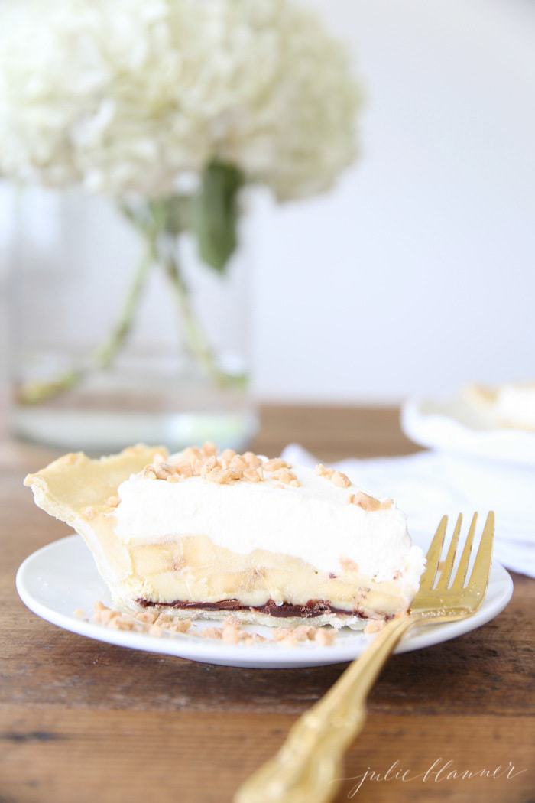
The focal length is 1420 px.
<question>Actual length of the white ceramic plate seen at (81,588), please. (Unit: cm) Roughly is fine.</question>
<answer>about 16 cm</answer>
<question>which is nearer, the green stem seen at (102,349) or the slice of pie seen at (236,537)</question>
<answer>the slice of pie</answer>
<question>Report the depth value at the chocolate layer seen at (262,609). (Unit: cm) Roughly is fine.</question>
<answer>about 52 cm</answer>
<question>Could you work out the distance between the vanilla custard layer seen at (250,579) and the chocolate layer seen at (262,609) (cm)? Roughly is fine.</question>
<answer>about 1 cm</answer>
